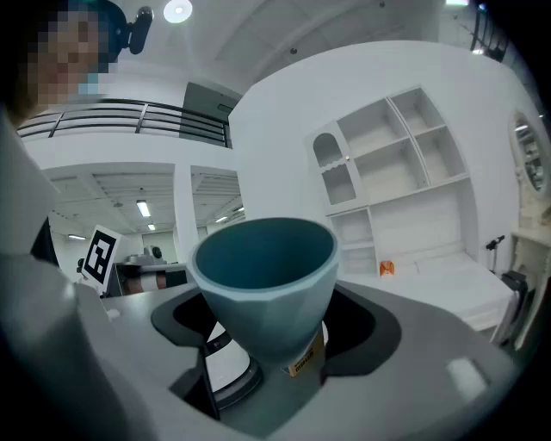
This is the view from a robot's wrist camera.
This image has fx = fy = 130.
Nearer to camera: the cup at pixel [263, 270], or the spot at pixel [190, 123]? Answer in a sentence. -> Comparing the cup at pixel [263, 270] with the spot at pixel [190, 123], the nearer to the camera is the cup at pixel [263, 270].
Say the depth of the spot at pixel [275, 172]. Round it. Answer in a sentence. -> The spot at pixel [275, 172] has a depth from the camera of 148 centimetres.
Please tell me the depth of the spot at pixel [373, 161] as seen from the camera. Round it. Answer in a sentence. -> The photo places the spot at pixel [373, 161] at a depth of 76 centimetres.
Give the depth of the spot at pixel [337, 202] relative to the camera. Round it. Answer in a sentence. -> The depth of the spot at pixel [337, 202] is 82 centimetres.
